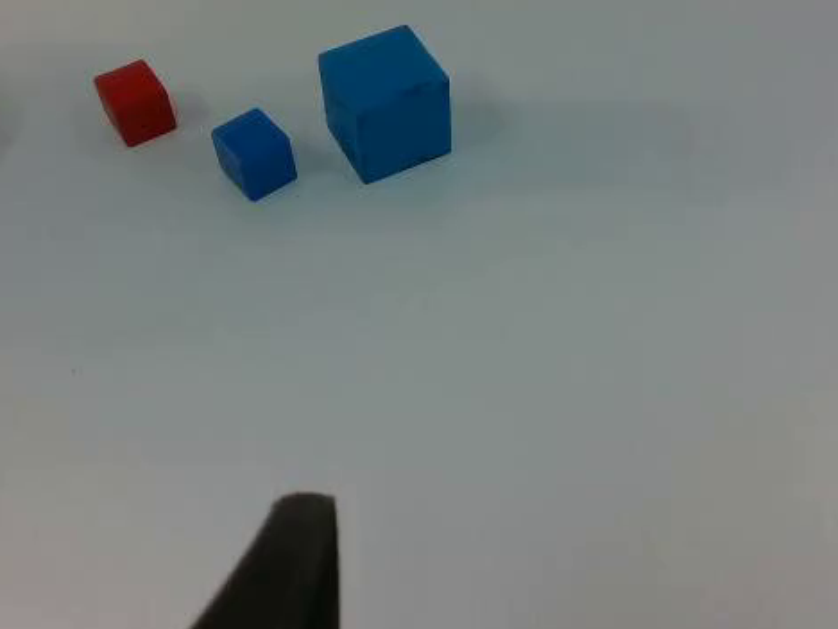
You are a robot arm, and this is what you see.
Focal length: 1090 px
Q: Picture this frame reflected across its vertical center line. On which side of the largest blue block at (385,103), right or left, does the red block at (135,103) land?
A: Right.
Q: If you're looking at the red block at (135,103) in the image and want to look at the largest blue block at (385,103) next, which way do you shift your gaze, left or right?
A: Right.
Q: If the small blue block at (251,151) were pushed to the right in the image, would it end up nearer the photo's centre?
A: Yes.
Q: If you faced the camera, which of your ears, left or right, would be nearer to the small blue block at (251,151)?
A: Right.
